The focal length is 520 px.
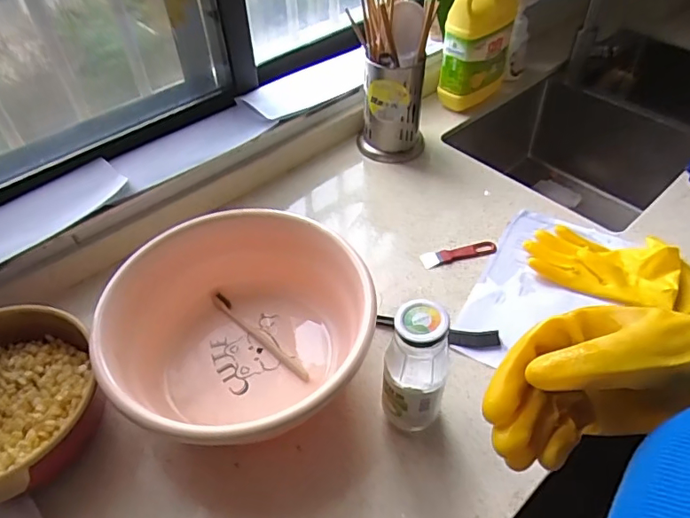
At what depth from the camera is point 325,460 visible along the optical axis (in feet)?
1.808

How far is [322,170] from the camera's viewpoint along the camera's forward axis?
92.2 centimetres

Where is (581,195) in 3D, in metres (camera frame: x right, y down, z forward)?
(0.522, -0.140, 1.142)

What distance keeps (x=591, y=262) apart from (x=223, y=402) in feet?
1.712

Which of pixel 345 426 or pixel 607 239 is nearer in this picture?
pixel 345 426

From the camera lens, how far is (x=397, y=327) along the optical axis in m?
0.471

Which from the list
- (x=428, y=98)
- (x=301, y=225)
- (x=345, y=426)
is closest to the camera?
(x=345, y=426)

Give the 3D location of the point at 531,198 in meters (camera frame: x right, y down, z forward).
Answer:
(0.300, -0.098, 0.829)

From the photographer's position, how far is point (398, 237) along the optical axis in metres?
0.778

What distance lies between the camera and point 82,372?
0.582 m

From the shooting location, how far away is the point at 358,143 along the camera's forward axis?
0.934 metres

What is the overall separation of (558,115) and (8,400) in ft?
3.859

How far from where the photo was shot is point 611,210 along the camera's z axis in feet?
3.639

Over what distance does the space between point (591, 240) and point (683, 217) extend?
181mm

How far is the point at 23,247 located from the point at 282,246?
13.22 inches

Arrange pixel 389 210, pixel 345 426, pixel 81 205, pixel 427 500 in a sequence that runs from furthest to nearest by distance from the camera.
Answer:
pixel 389 210
pixel 81 205
pixel 345 426
pixel 427 500

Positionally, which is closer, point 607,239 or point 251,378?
point 251,378

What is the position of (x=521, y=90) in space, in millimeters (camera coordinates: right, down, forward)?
(372, -355, 1091)

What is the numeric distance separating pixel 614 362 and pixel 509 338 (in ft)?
1.267

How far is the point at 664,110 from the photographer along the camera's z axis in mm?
1178

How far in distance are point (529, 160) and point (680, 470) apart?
112.1 centimetres

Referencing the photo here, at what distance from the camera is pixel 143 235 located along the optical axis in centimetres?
75.5
